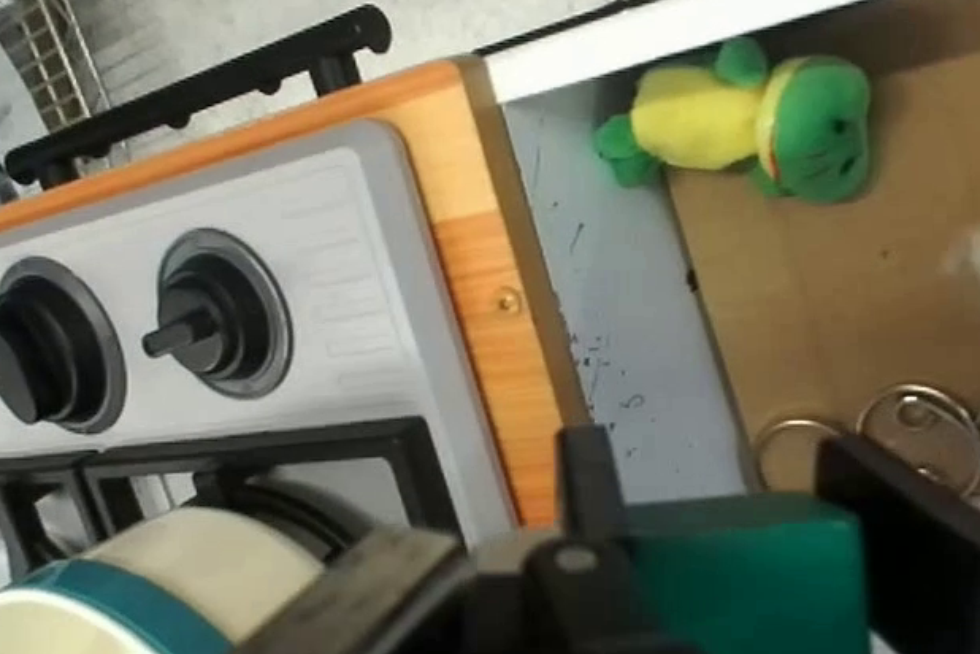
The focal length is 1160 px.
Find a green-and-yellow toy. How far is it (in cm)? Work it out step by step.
Location: (733, 111)
Edge pixels: (632, 107), (868, 127)
Size in pixels = sqrt((868 - 632)**2 + (127 - 107)**2) = 237 px
True size ~ 6.0 cm
Distance from the camera = focal length * true size / size in pixels = 1160 * 6.0 / 237 = 29.4 cm
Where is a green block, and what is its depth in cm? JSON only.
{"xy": [747, 556], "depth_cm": 14.4}
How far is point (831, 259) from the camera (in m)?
0.322
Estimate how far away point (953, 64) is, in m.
0.285
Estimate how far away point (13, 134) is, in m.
1.043
